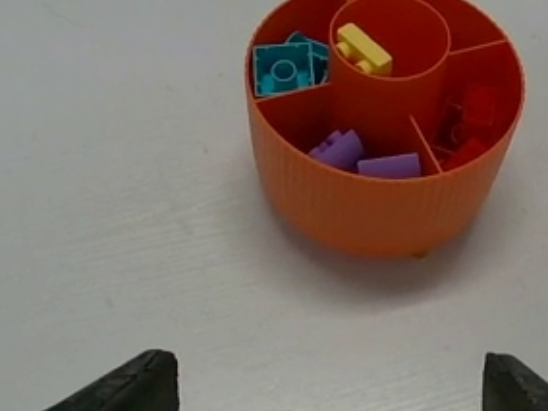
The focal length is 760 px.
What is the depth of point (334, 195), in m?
0.385
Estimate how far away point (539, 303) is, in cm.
44.8
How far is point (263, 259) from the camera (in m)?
0.451
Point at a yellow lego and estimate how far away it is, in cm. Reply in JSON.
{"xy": [365, 49], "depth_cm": 37.2}
